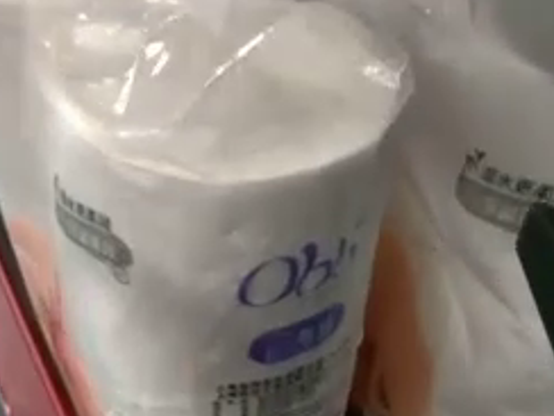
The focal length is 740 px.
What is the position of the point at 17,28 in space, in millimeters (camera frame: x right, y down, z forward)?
(-64, -44, 179)

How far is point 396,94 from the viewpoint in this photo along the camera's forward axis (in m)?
0.140

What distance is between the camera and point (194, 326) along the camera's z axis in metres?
0.154

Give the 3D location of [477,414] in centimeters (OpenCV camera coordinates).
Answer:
(5.2, 5.5, 20.4)

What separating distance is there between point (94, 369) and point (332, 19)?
0.111 m

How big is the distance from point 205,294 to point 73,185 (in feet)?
0.121

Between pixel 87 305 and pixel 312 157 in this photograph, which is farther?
pixel 87 305

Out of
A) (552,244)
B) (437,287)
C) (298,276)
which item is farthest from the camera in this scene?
(437,287)

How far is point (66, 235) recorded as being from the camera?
0.168m

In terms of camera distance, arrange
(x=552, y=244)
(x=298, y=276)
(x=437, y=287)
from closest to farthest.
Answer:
(x=552, y=244) → (x=298, y=276) → (x=437, y=287)

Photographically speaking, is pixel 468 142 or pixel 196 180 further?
pixel 468 142

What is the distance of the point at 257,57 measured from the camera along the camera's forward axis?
0.472 ft

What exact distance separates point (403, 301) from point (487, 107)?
6.6cm

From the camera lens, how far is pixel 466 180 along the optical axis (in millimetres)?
173

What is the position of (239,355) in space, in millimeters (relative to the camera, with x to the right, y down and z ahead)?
(-9, 32, 161)

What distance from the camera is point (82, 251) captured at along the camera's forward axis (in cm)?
16.5

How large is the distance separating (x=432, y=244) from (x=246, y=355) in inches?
2.26

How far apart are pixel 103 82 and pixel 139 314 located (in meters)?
0.050

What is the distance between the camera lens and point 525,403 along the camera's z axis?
191 mm

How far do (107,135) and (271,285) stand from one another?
4.3 centimetres

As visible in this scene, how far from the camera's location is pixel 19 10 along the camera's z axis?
0.581 feet

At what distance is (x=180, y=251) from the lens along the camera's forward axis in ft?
0.470

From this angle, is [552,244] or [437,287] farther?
[437,287]
